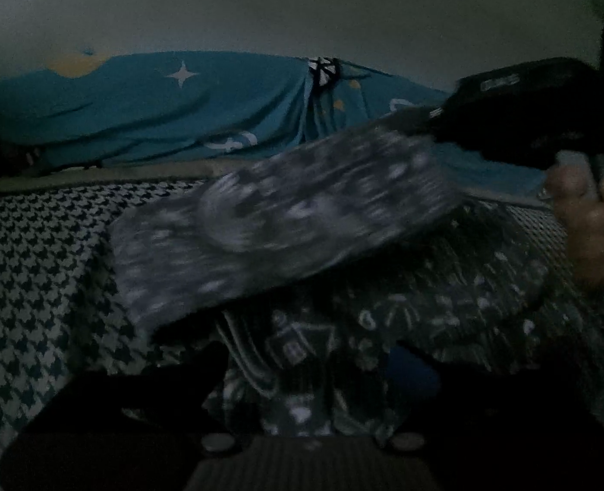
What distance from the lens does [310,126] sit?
18.11 inches

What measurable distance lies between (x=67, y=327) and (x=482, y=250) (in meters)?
0.425

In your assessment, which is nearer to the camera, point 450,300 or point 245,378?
point 245,378

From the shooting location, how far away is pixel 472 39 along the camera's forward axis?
1.653 ft

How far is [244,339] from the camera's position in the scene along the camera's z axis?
0.203 meters

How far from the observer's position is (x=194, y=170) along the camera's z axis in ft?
1.403

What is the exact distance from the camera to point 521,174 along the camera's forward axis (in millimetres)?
593

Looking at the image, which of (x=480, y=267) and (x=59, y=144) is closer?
(x=480, y=267)

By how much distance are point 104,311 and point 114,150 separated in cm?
29.3

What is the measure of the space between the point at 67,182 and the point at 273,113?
31.5 cm

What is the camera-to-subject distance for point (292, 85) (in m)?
0.442

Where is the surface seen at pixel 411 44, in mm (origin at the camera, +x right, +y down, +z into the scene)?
(201, -384, 497)

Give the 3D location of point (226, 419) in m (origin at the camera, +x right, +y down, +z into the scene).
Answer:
(-0.043, 0.095, 0.157)

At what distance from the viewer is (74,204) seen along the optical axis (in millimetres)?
330

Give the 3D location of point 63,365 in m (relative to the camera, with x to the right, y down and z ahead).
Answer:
(-0.165, 0.077, 0.164)

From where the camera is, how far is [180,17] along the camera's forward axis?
15.85 inches

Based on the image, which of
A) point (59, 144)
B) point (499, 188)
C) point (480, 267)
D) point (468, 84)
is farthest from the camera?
point (499, 188)

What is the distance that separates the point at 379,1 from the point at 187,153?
43.2 centimetres

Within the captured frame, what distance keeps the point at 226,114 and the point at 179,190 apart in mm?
138

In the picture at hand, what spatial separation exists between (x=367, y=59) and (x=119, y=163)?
44.3 centimetres

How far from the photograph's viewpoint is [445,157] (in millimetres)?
535

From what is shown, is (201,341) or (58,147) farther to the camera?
(58,147)

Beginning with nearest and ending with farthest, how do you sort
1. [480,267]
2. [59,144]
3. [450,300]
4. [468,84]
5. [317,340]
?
1. [468,84]
2. [317,340]
3. [450,300]
4. [480,267]
5. [59,144]
